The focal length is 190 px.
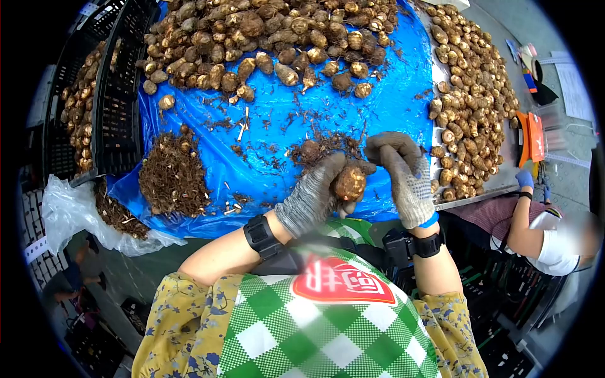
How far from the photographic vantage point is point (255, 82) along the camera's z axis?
0.395 metres

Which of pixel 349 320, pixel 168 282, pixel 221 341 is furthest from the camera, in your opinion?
pixel 168 282

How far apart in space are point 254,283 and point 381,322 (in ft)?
0.467

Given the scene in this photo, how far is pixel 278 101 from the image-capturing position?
411 millimetres

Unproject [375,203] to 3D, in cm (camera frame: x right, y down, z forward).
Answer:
(15.9, 2.9, 44.5)

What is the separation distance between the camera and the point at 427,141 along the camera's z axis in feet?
1.490

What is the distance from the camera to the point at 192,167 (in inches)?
15.78

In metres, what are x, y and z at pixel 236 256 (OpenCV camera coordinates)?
(-0.098, 0.087, 0.236)

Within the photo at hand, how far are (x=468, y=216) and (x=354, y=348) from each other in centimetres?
83.2

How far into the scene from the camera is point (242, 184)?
0.440 meters

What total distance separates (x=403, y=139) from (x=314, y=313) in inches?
9.36

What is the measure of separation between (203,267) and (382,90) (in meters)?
0.536

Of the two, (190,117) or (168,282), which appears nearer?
(168,282)

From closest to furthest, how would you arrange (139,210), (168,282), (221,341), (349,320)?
(221,341), (349,320), (168,282), (139,210)

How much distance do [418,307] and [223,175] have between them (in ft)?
1.562

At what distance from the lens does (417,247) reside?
250 millimetres

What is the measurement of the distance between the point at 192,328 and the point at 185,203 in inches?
13.09

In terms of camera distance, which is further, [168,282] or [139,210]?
[139,210]

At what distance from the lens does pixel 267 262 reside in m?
0.240

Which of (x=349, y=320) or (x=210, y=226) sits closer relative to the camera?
(x=349, y=320)

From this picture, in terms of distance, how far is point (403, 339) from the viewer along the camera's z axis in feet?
0.435

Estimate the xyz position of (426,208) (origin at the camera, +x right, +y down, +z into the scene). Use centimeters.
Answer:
(15.6, 2.3, 22.4)

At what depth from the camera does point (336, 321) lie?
0.543 ft
